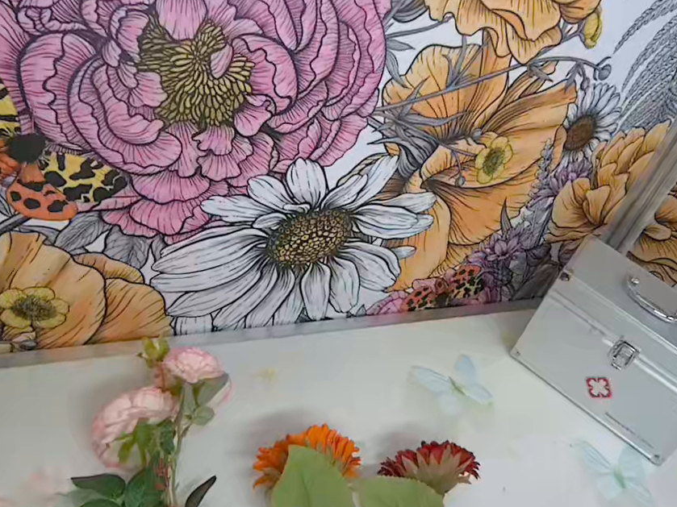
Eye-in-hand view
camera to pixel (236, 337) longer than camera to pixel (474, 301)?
No
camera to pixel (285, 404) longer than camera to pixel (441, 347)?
No
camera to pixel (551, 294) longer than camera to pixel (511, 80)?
Yes
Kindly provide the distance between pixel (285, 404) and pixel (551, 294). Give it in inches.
Roughly 14.9 in
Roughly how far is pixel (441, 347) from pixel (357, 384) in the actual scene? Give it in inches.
Roughly 6.1 in
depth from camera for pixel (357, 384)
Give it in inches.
Roughly 26.8 in
